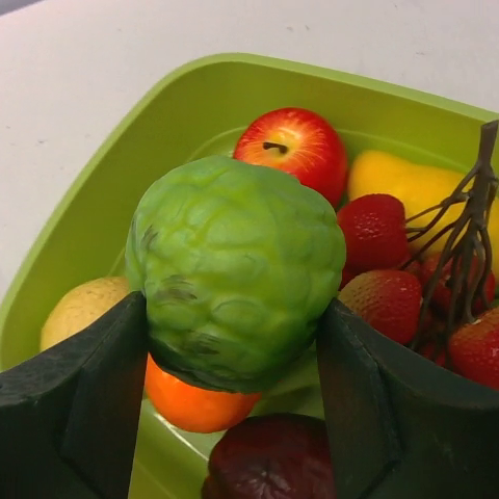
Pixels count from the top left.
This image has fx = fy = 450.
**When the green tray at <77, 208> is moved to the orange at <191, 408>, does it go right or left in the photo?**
right

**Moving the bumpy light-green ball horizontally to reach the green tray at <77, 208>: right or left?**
left

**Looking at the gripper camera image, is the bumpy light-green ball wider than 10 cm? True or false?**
false

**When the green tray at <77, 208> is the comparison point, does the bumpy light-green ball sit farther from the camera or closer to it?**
closer

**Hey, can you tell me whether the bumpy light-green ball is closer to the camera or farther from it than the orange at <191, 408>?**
closer

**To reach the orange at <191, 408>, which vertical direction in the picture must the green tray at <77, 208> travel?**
down

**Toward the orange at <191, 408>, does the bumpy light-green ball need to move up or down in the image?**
down

